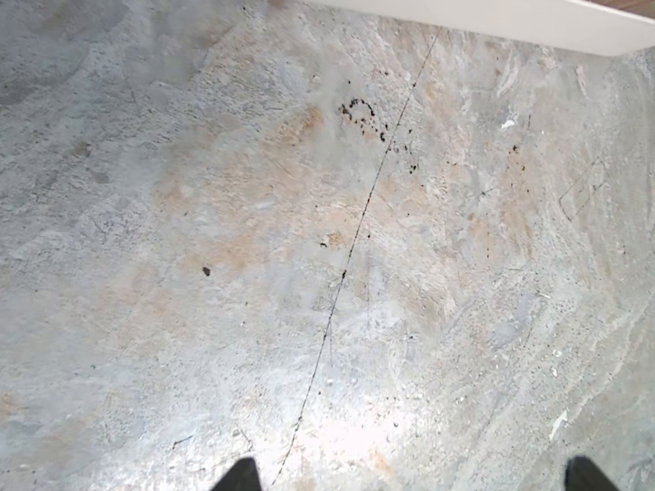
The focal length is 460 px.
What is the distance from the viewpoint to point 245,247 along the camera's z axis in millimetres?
244

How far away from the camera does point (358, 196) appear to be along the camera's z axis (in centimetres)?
26.1

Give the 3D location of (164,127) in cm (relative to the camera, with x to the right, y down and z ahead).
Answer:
(-7.4, -5.3, 23.0)

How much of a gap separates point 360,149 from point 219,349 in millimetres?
122

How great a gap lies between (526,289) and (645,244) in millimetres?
132

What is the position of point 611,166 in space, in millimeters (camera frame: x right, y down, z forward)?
(222, -57, 322)

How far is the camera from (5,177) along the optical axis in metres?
0.214

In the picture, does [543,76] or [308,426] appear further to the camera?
[543,76]

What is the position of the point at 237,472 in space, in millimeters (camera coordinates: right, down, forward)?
(-16, 41, 96)

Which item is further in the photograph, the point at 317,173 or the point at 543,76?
the point at 543,76

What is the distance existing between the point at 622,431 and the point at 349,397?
0.783 feet

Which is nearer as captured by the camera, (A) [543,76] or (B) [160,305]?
(B) [160,305]

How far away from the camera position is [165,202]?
232mm

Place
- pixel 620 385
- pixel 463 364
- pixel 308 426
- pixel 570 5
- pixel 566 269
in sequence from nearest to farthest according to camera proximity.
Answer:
pixel 570 5 → pixel 308 426 → pixel 463 364 → pixel 566 269 → pixel 620 385

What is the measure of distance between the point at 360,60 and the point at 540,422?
0.845ft

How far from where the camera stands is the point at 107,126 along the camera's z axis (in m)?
0.224

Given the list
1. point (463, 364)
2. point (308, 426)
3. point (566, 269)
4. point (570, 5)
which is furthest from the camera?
point (566, 269)

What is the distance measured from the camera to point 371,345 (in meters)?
0.267

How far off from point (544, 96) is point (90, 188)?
0.277 m

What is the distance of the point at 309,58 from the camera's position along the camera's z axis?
0.248 meters

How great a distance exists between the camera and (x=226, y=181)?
23.9cm

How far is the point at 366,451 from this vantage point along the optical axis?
26.9 cm

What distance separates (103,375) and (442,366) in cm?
17.8
